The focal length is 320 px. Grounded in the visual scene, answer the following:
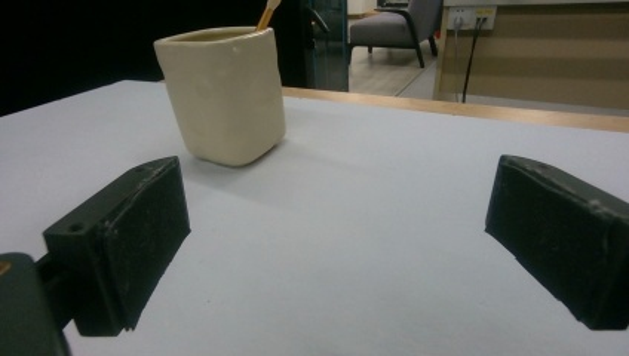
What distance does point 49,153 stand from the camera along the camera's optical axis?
0.358 m

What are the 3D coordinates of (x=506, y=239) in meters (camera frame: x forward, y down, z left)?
(0.083, 0.016, -0.050)

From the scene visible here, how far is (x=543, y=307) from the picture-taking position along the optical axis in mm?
153

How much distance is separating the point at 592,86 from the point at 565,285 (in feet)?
5.117

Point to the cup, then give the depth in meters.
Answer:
(223, 94), 0.251 meters

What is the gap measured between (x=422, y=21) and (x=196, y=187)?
348.4 cm

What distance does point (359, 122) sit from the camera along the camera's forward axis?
364 mm

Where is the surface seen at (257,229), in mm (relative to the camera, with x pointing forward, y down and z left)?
(222, 35, 39)

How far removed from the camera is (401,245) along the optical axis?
0.197 metres

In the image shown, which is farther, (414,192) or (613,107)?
(613,107)

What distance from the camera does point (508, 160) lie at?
0.082 metres

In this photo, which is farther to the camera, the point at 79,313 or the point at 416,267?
the point at 416,267

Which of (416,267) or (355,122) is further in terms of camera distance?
(355,122)

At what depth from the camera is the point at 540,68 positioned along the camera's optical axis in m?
1.259

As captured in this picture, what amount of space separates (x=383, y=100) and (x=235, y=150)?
0.924ft

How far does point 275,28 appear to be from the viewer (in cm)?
140.0

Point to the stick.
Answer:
(267, 14)

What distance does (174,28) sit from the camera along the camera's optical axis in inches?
55.39

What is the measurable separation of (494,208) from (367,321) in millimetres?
96
